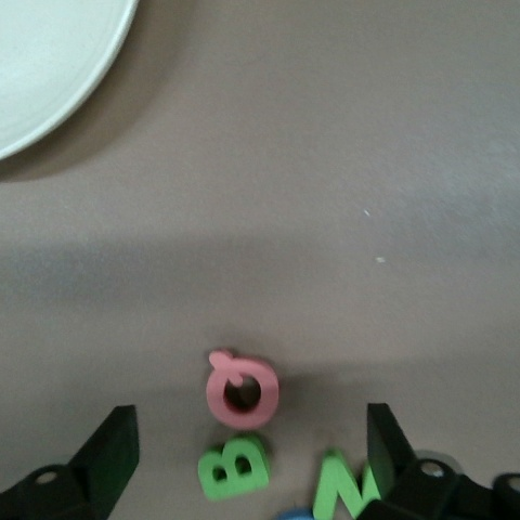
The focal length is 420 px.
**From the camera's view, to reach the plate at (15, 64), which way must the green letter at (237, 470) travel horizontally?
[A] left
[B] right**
A

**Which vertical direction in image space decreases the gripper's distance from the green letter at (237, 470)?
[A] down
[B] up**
A

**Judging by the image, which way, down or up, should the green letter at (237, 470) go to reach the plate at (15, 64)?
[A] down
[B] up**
B

